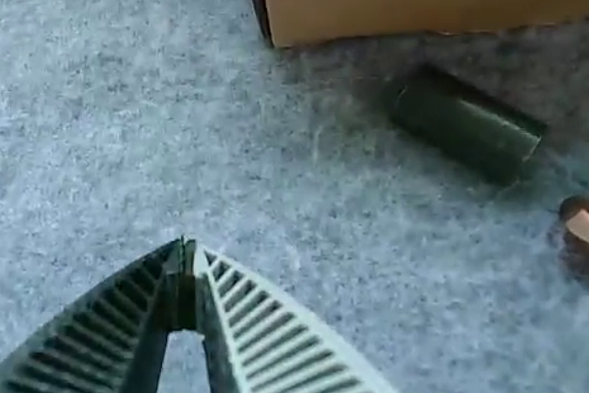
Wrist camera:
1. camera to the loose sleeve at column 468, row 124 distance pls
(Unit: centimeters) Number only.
14.2
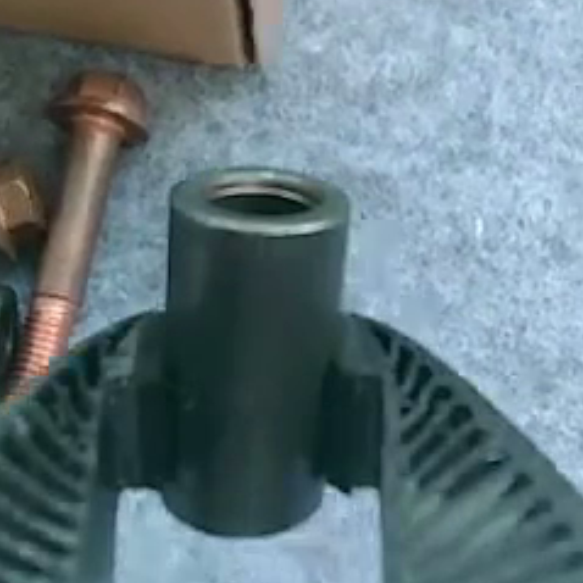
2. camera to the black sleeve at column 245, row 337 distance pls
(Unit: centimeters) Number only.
11.2
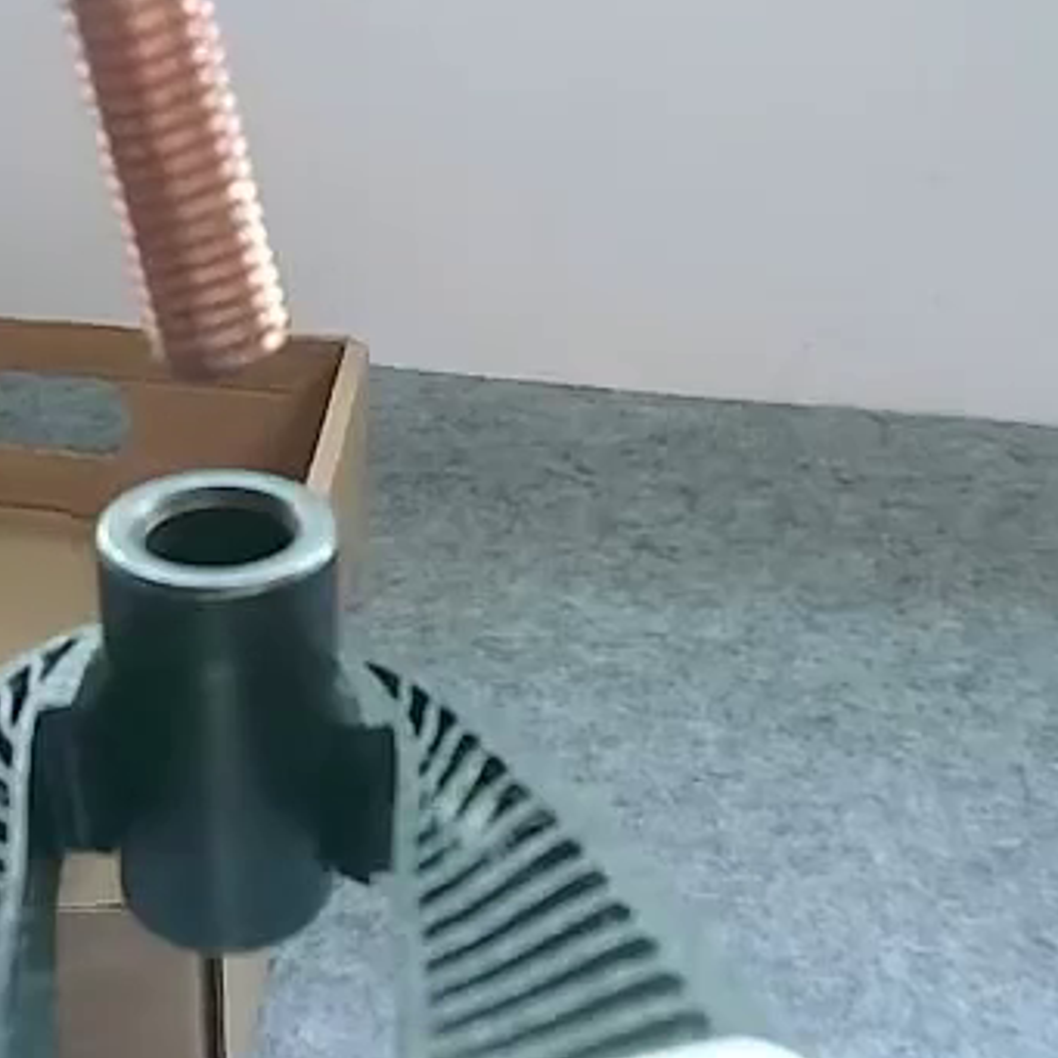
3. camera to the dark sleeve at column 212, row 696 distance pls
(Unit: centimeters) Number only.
10.9
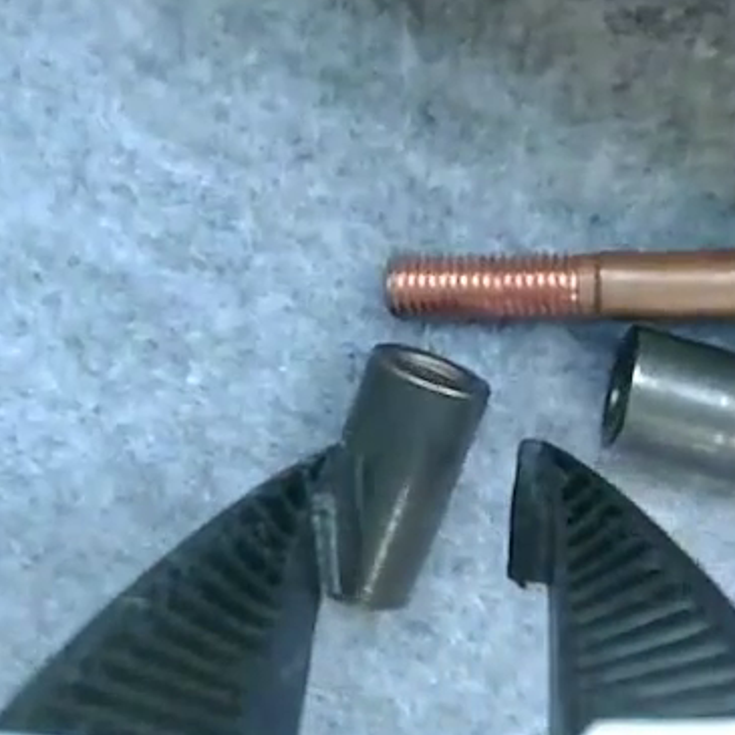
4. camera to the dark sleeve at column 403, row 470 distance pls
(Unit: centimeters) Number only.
11.7
